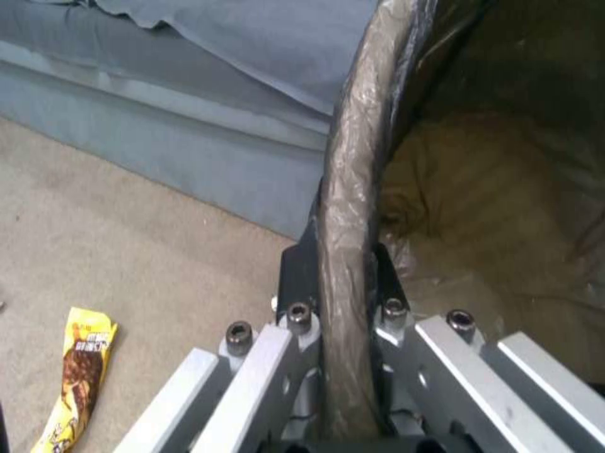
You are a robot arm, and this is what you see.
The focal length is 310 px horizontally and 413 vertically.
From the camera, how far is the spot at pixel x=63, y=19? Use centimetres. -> ~56.5 cm.
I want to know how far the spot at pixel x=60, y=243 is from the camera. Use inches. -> ~25.4 in.
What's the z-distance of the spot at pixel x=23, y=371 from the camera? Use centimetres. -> ~47.9 cm.
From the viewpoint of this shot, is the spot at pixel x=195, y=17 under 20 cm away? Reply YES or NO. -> NO.
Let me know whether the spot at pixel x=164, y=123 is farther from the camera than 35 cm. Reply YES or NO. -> YES.
